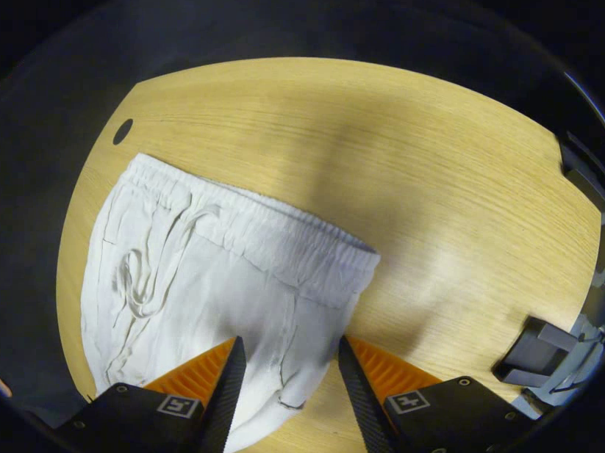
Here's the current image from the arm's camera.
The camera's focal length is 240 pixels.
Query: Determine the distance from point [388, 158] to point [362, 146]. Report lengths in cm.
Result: ~2.2 cm
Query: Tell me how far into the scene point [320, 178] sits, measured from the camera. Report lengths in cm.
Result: ~16.7 cm
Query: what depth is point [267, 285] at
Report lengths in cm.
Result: ~15.2 cm
